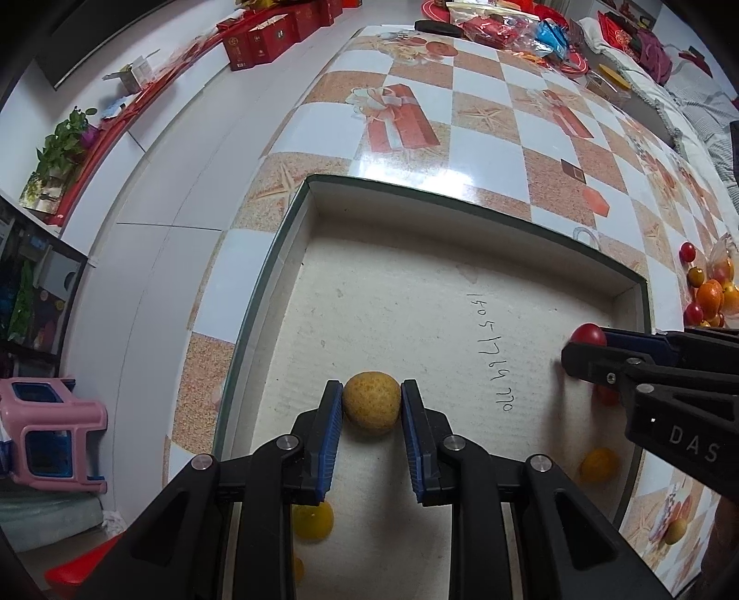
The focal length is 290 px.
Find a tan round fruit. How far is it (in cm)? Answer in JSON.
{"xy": [373, 392], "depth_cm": 10.8}
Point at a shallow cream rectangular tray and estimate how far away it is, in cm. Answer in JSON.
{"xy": [455, 297], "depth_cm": 14.2}
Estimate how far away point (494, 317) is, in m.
0.139
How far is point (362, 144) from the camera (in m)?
0.174
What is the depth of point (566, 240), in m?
0.120
